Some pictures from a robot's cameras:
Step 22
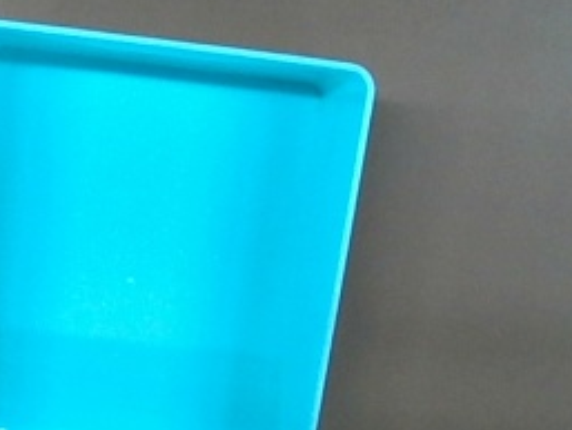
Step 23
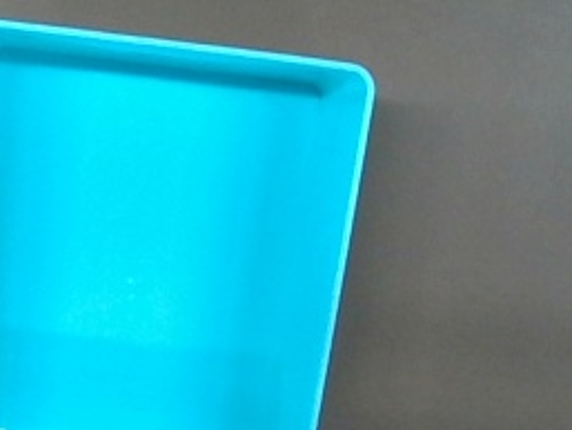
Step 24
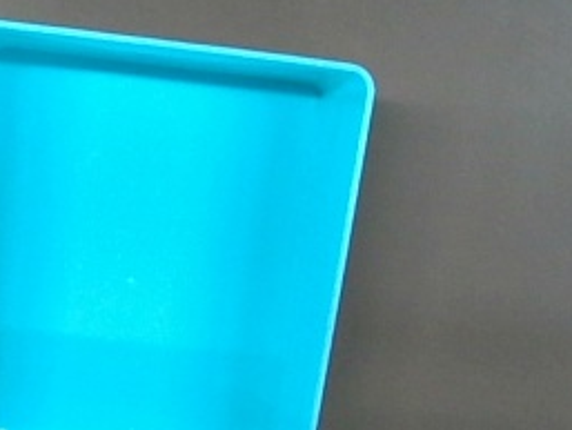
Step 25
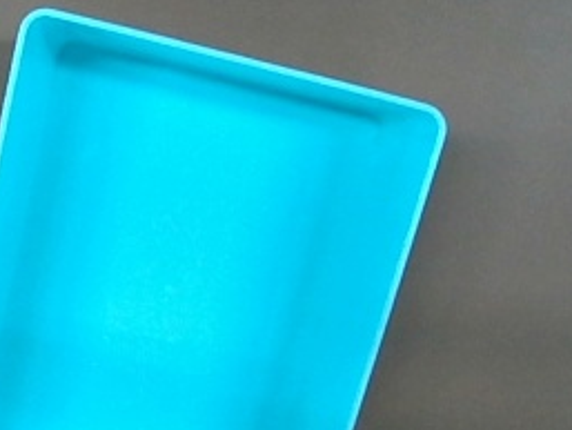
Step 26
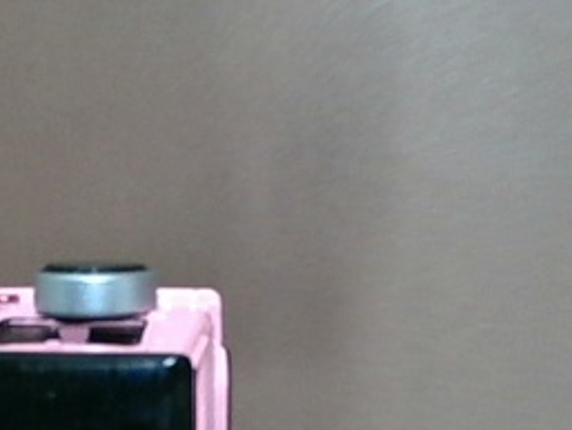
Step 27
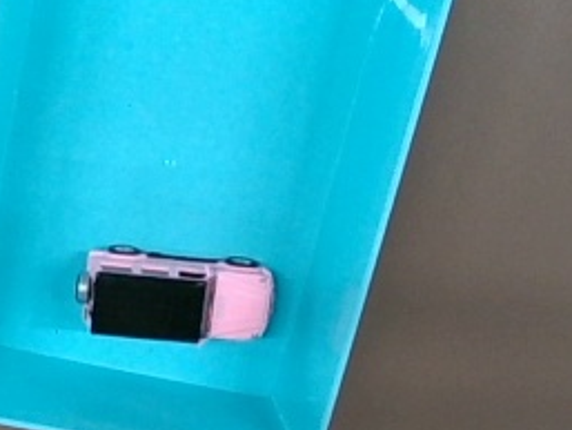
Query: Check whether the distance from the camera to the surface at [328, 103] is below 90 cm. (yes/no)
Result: yes
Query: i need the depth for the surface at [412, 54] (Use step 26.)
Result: Its depth is about 19.5 cm.
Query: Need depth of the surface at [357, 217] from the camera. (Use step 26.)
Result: It's roughly 19.6 cm from the lens.
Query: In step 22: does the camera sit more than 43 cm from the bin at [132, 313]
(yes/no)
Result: yes
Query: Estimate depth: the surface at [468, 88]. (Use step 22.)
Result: Around 59.6 cm.
